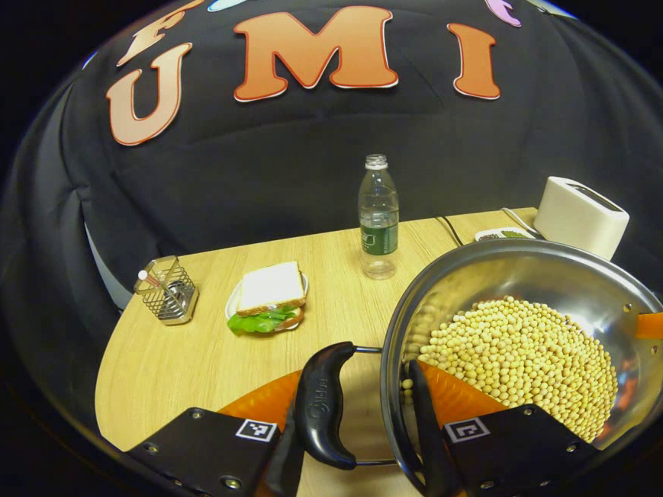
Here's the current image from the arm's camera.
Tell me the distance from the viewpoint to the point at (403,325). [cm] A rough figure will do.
around 13 cm
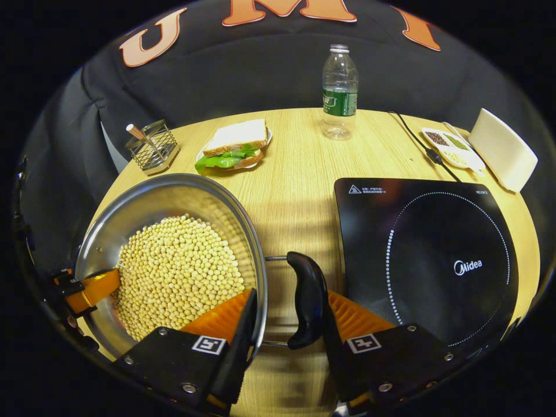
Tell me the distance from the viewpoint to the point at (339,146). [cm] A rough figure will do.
around 31 cm
